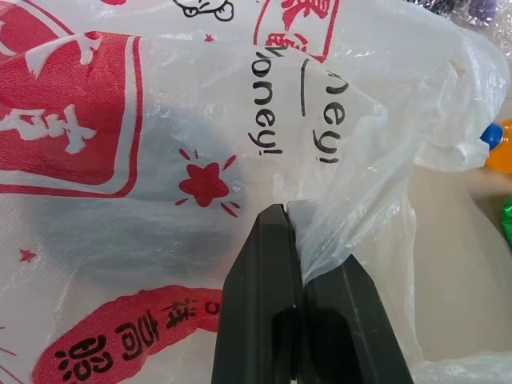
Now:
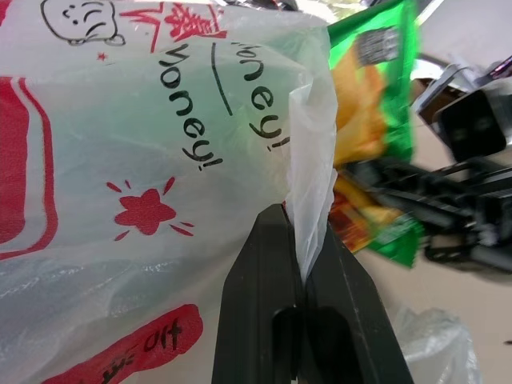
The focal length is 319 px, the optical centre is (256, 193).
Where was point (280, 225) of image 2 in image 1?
on the gripper
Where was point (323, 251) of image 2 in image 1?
on the gripper
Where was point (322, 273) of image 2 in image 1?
on the gripper
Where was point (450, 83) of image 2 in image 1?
out of view
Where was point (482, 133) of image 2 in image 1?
out of view
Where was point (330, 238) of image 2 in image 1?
on the gripper
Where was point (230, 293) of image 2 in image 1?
on the gripper
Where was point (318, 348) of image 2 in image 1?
on the gripper
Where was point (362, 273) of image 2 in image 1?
on the gripper
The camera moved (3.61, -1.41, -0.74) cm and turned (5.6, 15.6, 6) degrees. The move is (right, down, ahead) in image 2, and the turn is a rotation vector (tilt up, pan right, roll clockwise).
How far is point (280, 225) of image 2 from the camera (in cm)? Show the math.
In image 1: it moves with the camera, so can't triangulate
Estimated depth ≈ 7.3 cm
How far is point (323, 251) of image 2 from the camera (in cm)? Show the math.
In image 1: it moves with the camera, so can't triangulate
Estimated depth ≈ 6.7 cm
